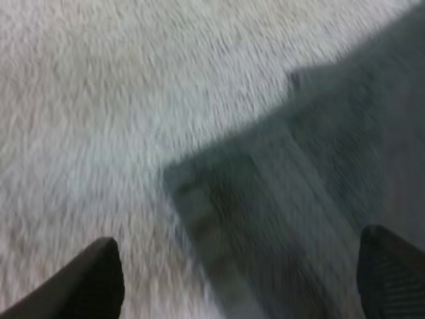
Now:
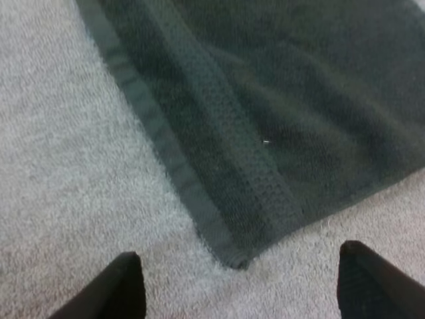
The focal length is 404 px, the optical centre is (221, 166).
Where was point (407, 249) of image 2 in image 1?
out of view
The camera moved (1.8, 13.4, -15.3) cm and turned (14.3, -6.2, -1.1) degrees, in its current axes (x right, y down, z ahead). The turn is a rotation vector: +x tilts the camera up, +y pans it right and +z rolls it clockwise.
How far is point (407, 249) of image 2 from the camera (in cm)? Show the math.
Same point in image 1: out of view, so can't triangulate
Depth ≈ 27.9 cm
